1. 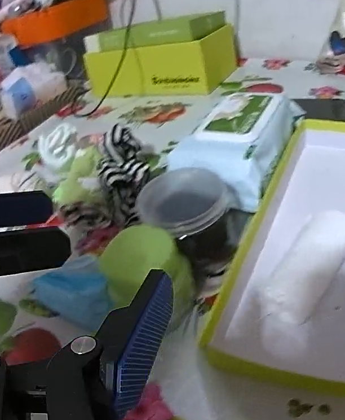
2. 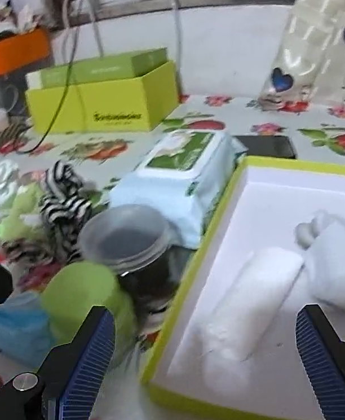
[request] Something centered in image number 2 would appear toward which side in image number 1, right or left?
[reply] right
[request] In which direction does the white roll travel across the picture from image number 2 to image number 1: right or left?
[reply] right
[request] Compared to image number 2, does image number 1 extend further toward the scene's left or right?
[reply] left
